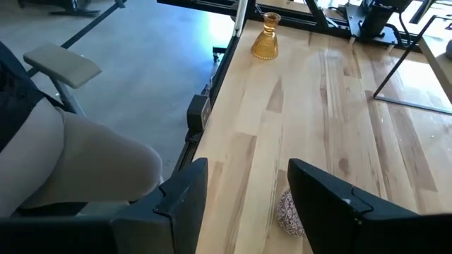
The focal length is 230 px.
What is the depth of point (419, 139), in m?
0.445
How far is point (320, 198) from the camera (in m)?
0.077
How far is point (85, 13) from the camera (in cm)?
224.3
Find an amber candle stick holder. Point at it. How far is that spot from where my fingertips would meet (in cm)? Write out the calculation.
Where the fingertips would meet: pixel (253, 166), depth ≈ 10.9 cm
Amber candle stick holder: pixel (264, 49), depth ≈ 55.8 cm
Ahead = object depth - fingertip depth = 55.8 - 10.9 = 44.9 cm
Right of the fingertips ≈ 7.1 cm
Down from the fingertips ≈ -21.0 cm
Straight-line distance = sqrt(ahead^2 + right^2 + down^2) = sqrt(44.9^2 + 7.1^2 + (-21.0)^2) = 50.1 cm
